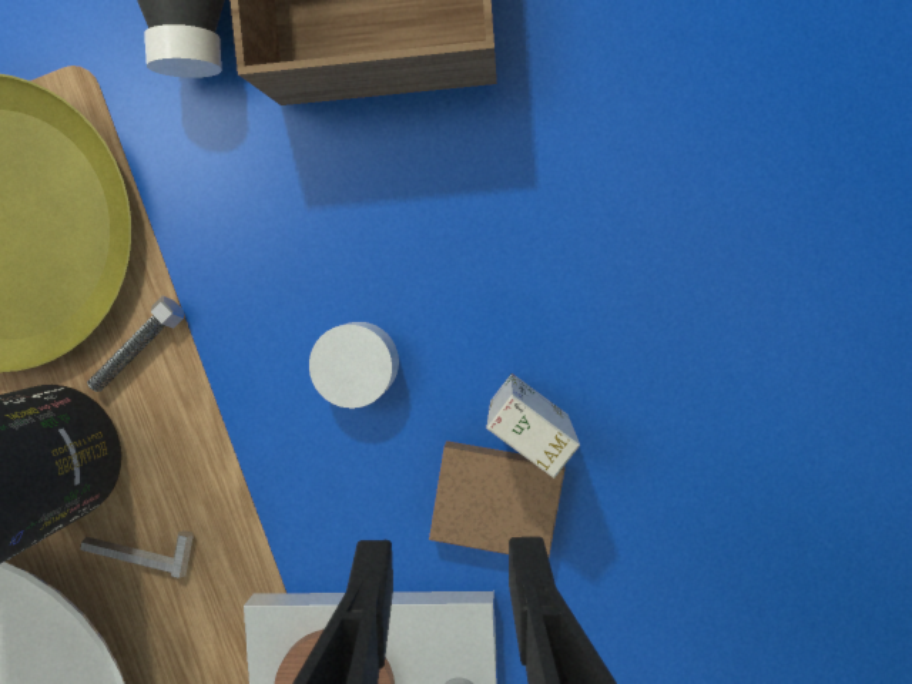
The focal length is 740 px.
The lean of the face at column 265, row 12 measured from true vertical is 0 degrees.
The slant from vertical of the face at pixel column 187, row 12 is 52 degrees.
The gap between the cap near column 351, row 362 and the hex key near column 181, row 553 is 3.9 inches.
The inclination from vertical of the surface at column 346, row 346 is 90 degrees.
